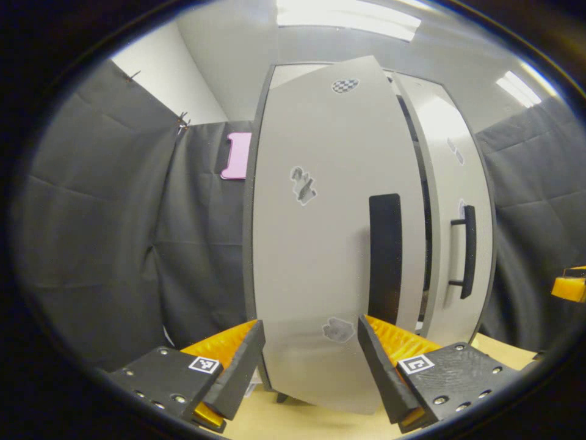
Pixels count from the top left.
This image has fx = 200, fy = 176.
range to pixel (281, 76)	15.1 in
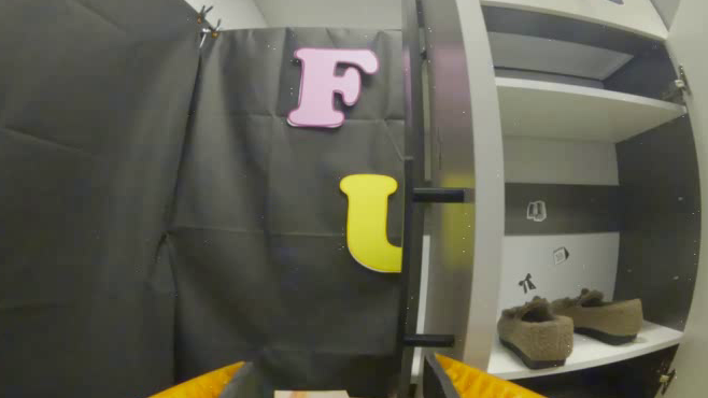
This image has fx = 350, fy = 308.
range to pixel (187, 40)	41.1 in
